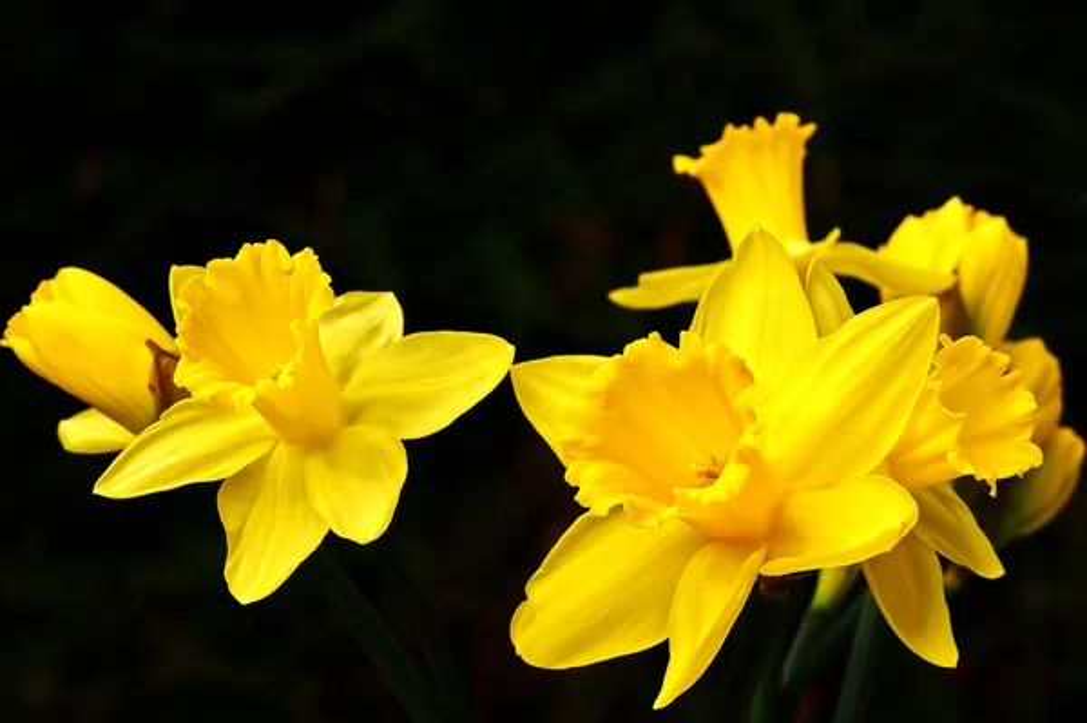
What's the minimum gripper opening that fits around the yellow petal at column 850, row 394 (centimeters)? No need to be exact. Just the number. 2
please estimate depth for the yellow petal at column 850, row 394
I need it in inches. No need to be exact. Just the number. 15
